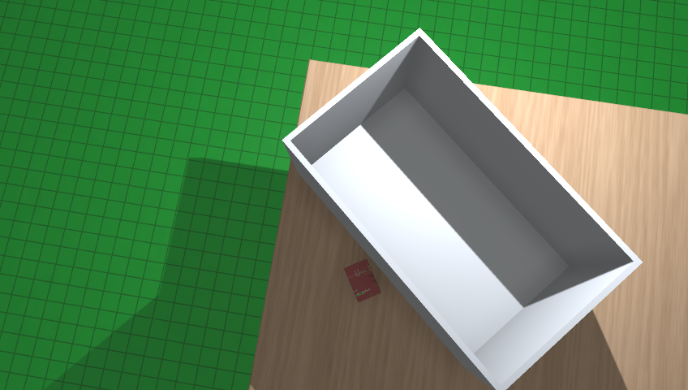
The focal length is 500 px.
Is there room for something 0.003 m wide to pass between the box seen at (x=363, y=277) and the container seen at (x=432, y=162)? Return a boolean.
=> True
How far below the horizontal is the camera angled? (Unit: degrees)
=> 80°.
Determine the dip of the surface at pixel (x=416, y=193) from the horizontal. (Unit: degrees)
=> 0°.
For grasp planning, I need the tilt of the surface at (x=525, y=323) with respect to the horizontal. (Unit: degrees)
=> 90°.
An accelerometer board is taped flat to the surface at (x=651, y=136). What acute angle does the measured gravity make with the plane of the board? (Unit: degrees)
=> 90°.
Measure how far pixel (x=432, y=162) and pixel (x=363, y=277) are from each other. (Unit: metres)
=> 0.222 m.
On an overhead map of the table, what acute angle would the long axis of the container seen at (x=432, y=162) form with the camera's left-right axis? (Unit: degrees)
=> 50°.
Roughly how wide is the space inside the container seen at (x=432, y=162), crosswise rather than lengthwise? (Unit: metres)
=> 0.226 m.
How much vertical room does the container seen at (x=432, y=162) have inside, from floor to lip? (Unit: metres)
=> 0.186 m.
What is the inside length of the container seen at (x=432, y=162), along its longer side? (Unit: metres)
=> 0.398 m.
